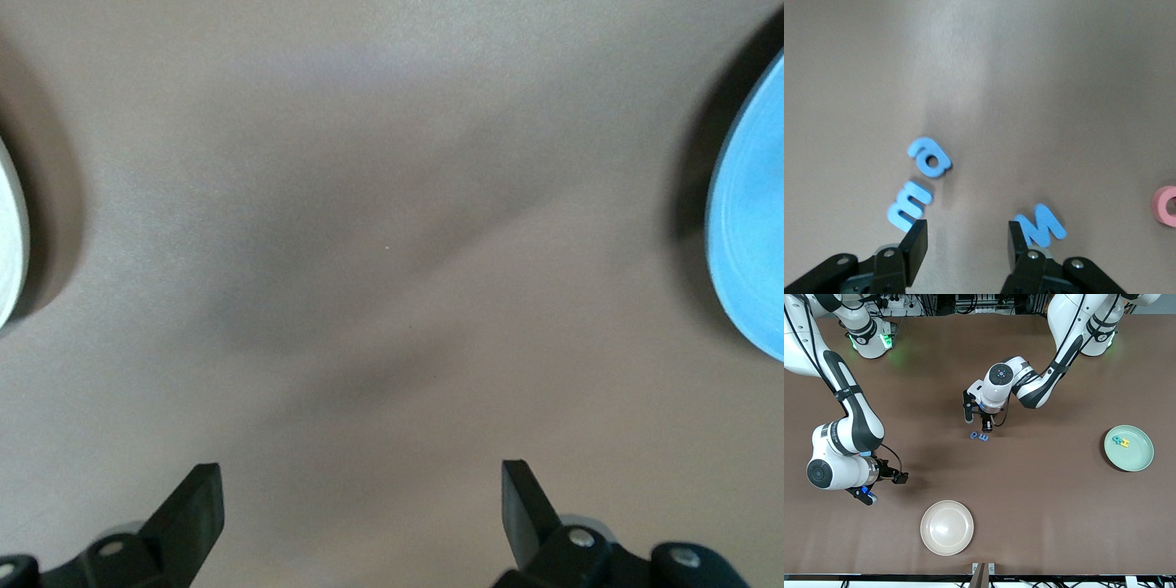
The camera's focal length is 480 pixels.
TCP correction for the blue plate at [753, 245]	right: 18.0 cm, up: 7.6 cm
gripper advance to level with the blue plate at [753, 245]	6.5 cm
